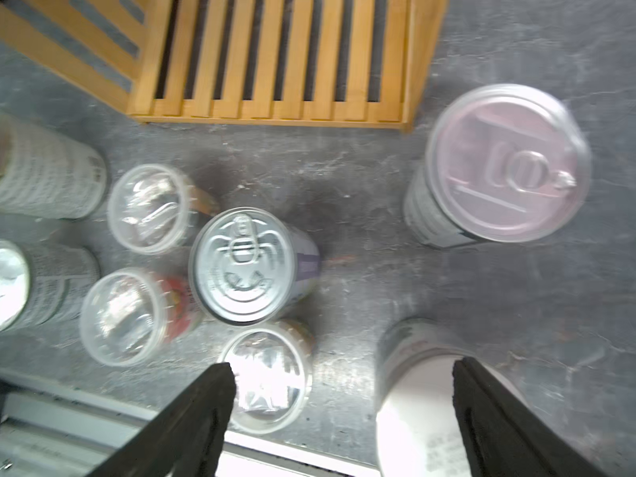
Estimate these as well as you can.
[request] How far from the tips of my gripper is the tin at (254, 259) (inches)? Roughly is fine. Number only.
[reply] 4
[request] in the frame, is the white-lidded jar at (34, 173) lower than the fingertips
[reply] no
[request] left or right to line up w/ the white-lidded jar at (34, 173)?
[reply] left
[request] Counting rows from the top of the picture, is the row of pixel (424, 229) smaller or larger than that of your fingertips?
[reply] smaller
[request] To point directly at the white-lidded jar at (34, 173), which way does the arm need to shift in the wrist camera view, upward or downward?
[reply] up
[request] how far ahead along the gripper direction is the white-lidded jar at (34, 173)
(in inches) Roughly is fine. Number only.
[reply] 6
